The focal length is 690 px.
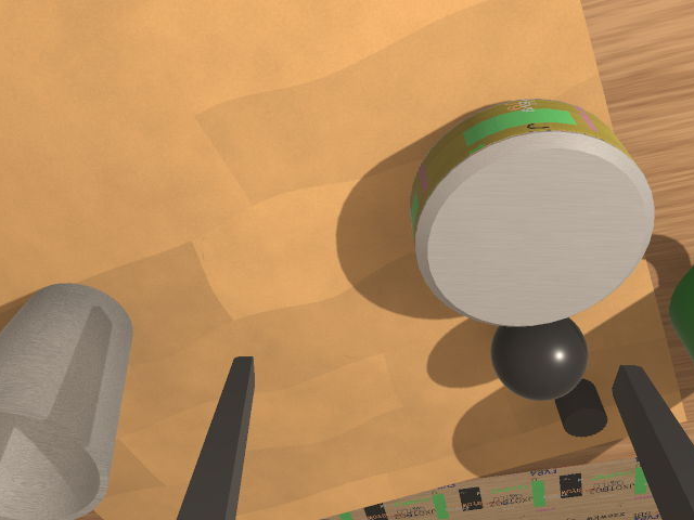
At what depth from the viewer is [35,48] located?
0.240 metres

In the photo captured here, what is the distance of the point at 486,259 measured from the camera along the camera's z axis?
251 millimetres

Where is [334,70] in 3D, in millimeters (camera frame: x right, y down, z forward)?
(-4, -68, 245)

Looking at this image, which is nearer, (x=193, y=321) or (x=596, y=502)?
(x=193, y=321)

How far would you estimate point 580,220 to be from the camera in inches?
9.51

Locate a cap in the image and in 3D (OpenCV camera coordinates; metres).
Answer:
(581, 411), at (0.109, 0.070, 0.322)

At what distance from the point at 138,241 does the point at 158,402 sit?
0.326 feet

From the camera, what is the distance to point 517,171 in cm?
23.0

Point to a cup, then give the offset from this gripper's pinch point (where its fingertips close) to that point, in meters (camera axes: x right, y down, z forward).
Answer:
(49, 384), offset (-0.124, 0.024, 0.118)

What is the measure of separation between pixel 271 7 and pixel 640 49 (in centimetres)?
12.9

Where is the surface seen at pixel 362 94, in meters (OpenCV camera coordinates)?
(0.006, -0.060, 0.251)

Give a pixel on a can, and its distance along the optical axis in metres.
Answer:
(528, 213), 0.240 metres

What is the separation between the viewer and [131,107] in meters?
0.253

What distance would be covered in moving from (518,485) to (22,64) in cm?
171.3

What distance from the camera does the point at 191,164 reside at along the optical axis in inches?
10.51

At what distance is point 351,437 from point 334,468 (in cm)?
2.8

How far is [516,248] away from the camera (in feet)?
0.815

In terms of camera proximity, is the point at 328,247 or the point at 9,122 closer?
the point at 9,122

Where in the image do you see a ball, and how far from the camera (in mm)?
[540, 359], 280 mm

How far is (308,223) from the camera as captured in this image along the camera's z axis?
0.930 ft
